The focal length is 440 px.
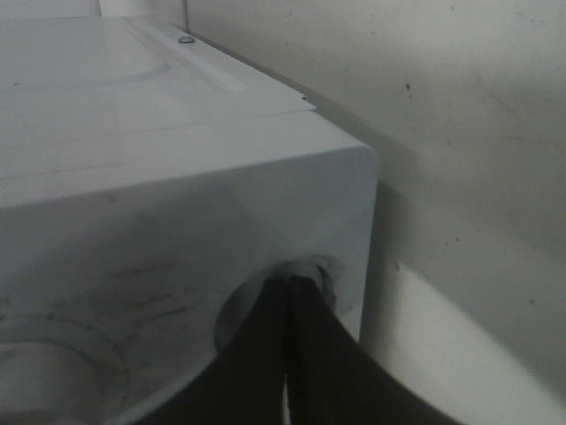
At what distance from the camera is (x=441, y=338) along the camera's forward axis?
0.13 metres

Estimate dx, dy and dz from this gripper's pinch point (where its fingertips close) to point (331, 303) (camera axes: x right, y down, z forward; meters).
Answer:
(0.013, -0.001, 0.004)

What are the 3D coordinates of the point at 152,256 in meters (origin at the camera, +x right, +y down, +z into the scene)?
(-0.028, 0.013, 0.094)

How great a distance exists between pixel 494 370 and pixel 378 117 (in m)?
0.08

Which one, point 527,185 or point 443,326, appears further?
point 443,326

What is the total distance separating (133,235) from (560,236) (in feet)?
0.29

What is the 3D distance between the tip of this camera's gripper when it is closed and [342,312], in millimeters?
19

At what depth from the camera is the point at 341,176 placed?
109 mm

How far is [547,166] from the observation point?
0.09 m

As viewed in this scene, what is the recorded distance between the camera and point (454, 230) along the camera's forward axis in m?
0.12

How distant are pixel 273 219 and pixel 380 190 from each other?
5.4 centimetres

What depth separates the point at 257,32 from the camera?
8.35 inches

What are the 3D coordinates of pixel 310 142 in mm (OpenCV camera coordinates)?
(7, -13, 109)

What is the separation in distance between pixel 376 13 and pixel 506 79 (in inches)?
1.97

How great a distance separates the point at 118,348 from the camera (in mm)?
99

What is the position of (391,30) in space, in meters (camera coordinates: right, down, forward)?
(0.031, -0.047, 0.128)

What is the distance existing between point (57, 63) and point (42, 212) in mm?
112

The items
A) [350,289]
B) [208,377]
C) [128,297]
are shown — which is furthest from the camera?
[350,289]

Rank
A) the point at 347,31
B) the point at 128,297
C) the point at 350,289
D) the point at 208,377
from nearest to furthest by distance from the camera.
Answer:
the point at 208,377 < the point at 128,297 < the point at 350,289 < the point at 347,31

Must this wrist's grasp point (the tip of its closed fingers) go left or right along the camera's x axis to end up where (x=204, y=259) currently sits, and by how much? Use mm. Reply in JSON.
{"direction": "left", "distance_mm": 18}

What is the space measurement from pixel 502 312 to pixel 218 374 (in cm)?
7.5

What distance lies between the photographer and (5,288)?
0.08 metres

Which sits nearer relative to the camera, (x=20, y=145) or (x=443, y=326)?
(x=20, y=145)

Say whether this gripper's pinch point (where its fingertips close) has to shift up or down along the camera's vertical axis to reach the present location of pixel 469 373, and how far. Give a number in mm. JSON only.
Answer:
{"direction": "down", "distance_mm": 18}

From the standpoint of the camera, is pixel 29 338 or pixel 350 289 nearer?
pixel 29 338

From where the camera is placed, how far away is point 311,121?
0.12m

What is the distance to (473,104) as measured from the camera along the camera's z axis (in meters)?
0.11
